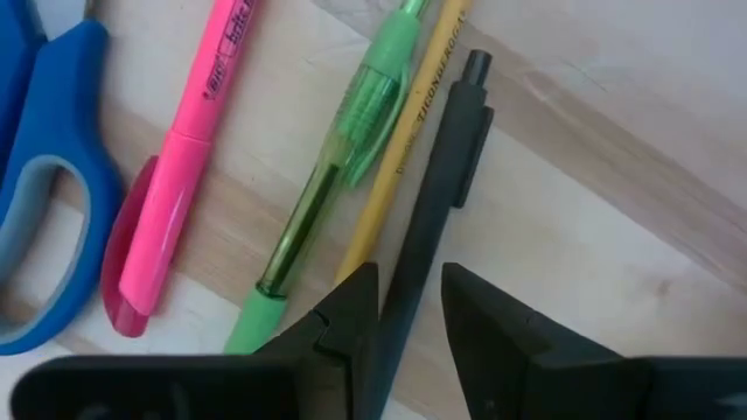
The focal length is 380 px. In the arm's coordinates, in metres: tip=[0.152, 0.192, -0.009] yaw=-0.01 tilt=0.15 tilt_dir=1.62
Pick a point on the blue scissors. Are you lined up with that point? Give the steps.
Blue scissors: at (48, 186)
Where the gripper would land: (410, 269)
Gap right in the picture ≈ -0.108 m
Gap up in the picture ≈ 0.026 m
Picture right, in the arm's axes = (cos(yaw), sin(yaw)) = (cos(-0.01), sin(-0.01)) = (1.000, -0.010)
Picture up, in the arm's axes = (-sin(yaw), cos(yaw)) = (0.010, 1.000)
Move = gap right · picture right + gap up · picture up = -0.108 · (1.000, -0.010) + 0.026 · (0.010, 1.000) = (-0.108, 0.027) m
Target = tip + move = (0.152, 0.192) + (-0.108, 0.027) = (0.044, 0.219) m
Length of the move = √((-0.108)² + 0.027²) = 0.111 m
Lined up (within 0.02 m)? 0.111 ≥ 0.02, so no
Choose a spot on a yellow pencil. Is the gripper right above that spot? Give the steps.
Yellow pencil: at (402, 139)
Where the gripper would land: (410, 269)
Gap right in the picture ≈ -0.003 m
Gap up in the picture ≈ 0.039 m
Picture right, in the arm's axes = (cos(yaw), sin(yaw)) = (cos(-0.01), sin(-0.01)) = (1.000, -0.010)
Picture up, in the arm's axes = (-sin(yaw), cos(yaw)) = (0.010, 1.000)
Move = gap right · picture right + gap up · picture up = -0.003 · (1.000, -0.010) + 0.039 · (0.010, 1.000) = (-0.003, 0.039) m
Target = tip + move = (0.152, 0.192) + (-0.003, 0.039) = (0.149, 0.231) m
Length of the move = √((-0.003)² + 0.039²) = 0.039 m
Lined up (within 0.02 m)? 0.039 ≥ 0.02, so no
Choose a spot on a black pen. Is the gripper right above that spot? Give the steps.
Black pen: at (423, 222)
Where the gripper would land: (410, 269)
Gap right in the picture ≈ 0.004 m
Gap up in the picture ≈ 0.015 m
Picture right, in the arm's axes = (cos(yaw), sin(yaw)) = (cos(-0.01), sin(-0.01)) = (1.000, -0.010)
Picture up, in the arm's axes = (-sin(yaw), cos(yaw)) = (0.010, 1.000)
Move = gap right · picture right + gap up · picture up = 0.004 · (1.000, -0.010) + 0.015 · (0.010, 1.000) = (0.004, 0.015) m
Target = tip + move = (0.152, 0.192) + (0.004, 0.015) = (0.156, 0.207) m
Length of the move = √(0.004² + 0.015²) = 0.016 m
Lined up (within 0.02 m)? 0.016 < 0.02, so yes
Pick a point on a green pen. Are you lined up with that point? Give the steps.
Green pen: at (339, 152)
Where the gripper would land: (410, 269)
Gap right in the picture ≈ -0.021 m
Gap up in the picture ≈ 0.036 m
Picture right, in the arm's axes = (cos(yaw), sin(yaw)) = (cos(-0.01), sin(-0.01)) = (1.000, -0.010)
Picture up, in the arm's axes = (-sin(yaw), cos(yaw)) = (0.010, 1.000)
Move = gap right · picture right + gap up · picture up = -0.021 · (1.000, -0.010) + 0.036 · (0.010, 1.000) = (-0.021, 0.036) m
Target = tip + move = (0.152, 0.192) + (-0.021, 0.036) = (0.131, 0.228) m
Length of the move = √((-0.021)² + 0.036²) = 0.042 m
Lined up (within 0.02 m)? 0.042 ≥ 0.02, so no
